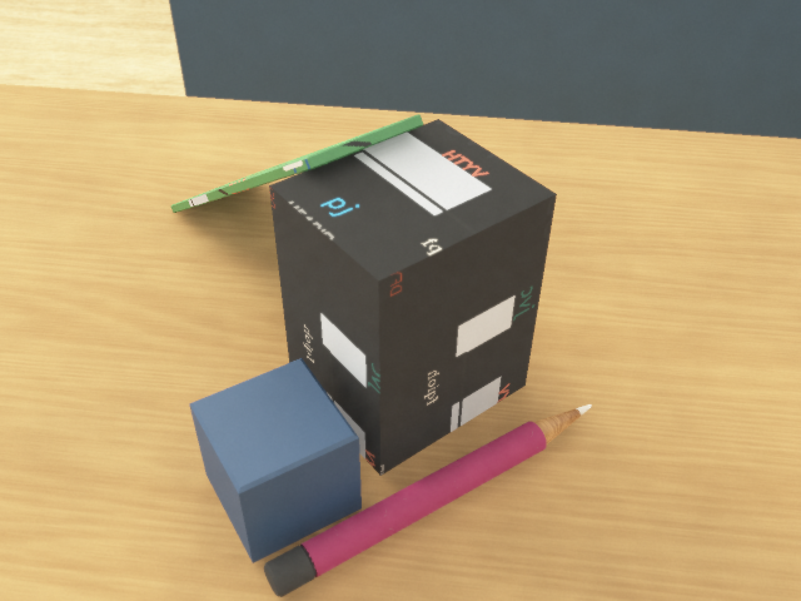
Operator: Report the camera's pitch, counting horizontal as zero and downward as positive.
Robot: 42°
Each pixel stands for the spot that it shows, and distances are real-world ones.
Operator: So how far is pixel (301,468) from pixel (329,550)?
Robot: 31 mm
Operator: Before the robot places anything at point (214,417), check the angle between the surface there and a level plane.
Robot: 0°
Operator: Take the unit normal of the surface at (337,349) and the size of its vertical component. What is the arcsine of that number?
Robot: 0°
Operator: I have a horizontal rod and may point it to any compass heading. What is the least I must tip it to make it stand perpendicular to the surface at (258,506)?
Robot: 0°
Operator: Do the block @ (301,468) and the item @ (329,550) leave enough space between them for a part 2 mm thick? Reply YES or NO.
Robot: YES
